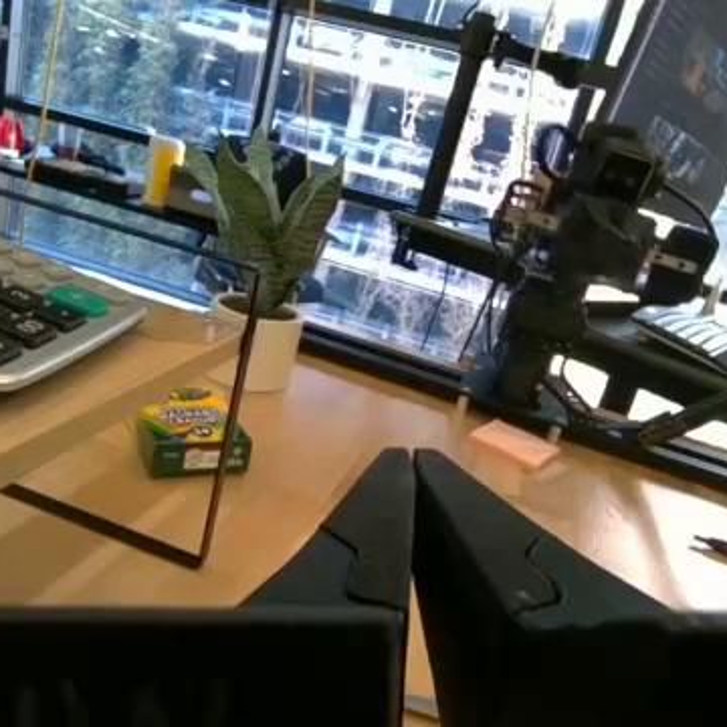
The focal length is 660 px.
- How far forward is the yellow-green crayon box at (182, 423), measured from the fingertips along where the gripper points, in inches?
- approx. 13.5in
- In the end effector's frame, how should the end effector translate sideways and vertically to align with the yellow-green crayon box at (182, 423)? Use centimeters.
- left: 13.7cm / down: 14.6cm
